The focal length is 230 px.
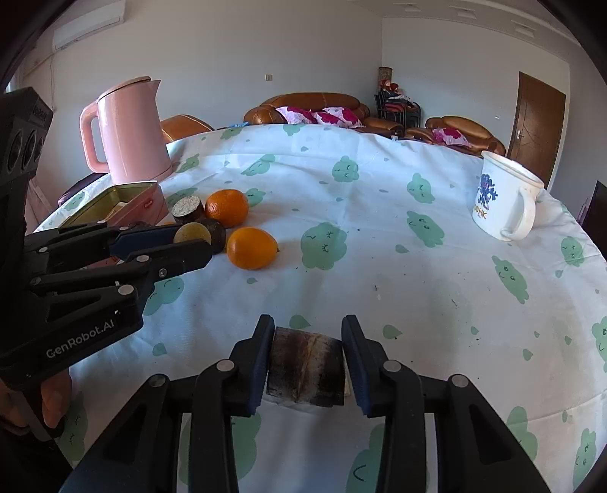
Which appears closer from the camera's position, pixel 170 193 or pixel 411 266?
pixel 411 266

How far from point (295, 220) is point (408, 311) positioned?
147mm

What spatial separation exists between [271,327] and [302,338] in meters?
0.02

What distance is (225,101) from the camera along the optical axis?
2069 mm

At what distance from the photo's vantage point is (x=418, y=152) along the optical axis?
1.062 feet

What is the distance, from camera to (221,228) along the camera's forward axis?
0.21 m

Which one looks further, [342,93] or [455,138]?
[342,93]

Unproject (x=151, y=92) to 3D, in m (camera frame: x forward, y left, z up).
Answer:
(0.280, 0.295, 0.321)

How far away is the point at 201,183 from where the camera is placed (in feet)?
1.09

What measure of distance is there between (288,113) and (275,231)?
2.47 m

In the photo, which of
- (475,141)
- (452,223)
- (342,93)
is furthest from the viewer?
(342,93)

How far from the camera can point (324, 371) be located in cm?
9.5

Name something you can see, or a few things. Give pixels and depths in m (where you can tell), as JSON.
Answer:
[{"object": "white mug", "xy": [503, 199]}, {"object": "pink kettle", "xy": [127, 131], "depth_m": 0.282}, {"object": "orange", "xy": [251, 247], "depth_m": 0.176}, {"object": "tablecloth", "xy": [379, 235], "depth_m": 0.223}]

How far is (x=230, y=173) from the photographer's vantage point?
366 millimetres

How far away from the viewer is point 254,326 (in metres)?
0.15

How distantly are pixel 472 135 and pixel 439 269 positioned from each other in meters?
3.67

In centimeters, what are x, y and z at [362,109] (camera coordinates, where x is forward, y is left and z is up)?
(298.1, -87.6, 235.3)

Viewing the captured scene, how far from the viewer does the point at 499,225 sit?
21.7 cm
